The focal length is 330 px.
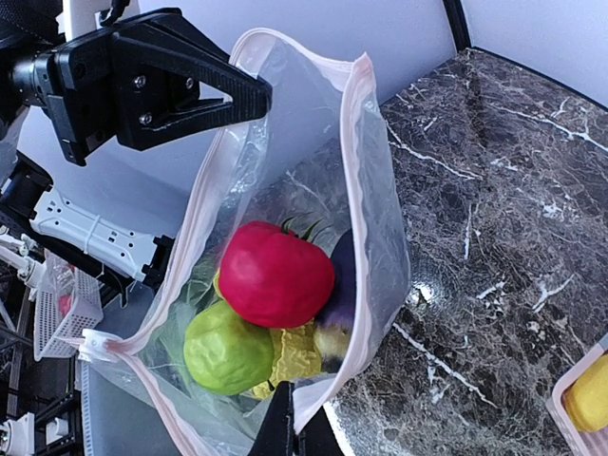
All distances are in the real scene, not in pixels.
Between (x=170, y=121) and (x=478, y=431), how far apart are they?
15.16 inches

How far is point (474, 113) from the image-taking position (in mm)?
485

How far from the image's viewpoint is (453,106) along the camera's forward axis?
0.515 m

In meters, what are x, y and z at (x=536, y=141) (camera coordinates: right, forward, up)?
(0.372, 0.395, 0.135)

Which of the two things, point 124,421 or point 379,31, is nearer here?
point 124,421

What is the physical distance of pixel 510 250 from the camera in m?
0.345

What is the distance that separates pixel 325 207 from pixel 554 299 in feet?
1.227

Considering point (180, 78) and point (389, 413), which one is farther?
point (389, 413)

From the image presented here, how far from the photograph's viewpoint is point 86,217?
400 mm

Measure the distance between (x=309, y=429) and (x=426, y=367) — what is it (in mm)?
321

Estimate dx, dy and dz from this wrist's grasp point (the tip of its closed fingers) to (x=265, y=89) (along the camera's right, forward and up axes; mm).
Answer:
(-13, 41, 113)

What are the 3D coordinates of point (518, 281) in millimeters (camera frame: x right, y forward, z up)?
(265, 321, -63)

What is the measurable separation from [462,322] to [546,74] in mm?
525

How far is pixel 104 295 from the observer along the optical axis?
0.755 m

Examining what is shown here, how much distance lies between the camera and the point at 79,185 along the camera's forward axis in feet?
1.797

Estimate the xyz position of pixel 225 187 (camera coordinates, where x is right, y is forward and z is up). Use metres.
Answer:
(-0.034, 0.158, 0.020)

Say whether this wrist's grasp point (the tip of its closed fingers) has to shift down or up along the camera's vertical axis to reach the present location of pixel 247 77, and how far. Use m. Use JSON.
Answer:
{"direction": "up", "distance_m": 0.118}

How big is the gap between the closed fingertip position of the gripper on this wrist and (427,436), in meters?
0.294

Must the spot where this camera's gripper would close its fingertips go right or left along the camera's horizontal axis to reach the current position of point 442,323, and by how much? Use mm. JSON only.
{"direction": "right", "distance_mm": 173}

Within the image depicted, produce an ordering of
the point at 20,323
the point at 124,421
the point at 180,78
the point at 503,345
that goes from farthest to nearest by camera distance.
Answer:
1. the point at 20,323
2. the point at 124,421
3. the point at 503,345
4. the point at 180,78

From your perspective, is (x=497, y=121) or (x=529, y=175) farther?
(x=497, y=121)

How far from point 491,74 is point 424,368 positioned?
55.0 cm

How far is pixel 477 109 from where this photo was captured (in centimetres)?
48.5

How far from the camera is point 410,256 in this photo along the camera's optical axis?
0.416 meters

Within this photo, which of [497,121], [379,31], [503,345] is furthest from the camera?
[379,31]

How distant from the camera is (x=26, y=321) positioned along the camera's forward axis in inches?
99.31

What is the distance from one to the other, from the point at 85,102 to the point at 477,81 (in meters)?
0.643
